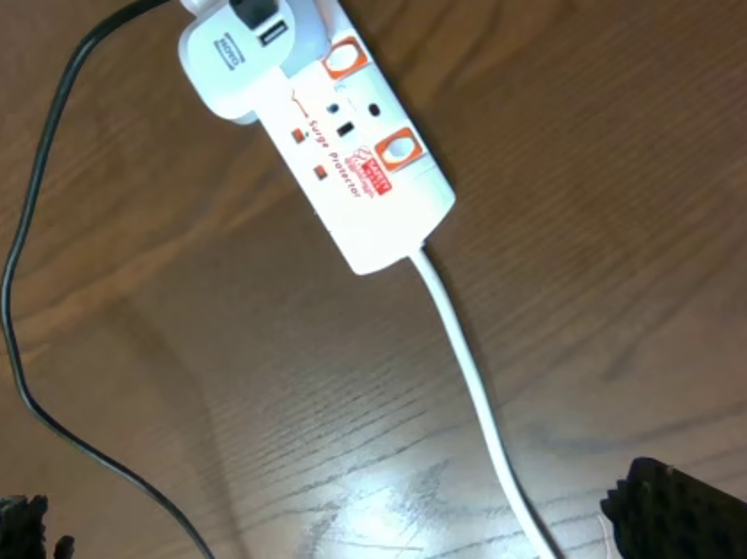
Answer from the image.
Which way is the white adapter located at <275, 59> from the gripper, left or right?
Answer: Left
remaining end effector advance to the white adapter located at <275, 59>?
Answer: 21.4 centimetres
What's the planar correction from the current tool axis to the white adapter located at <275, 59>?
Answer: 1.6 centimetres to the left, 6.9 centimetres up
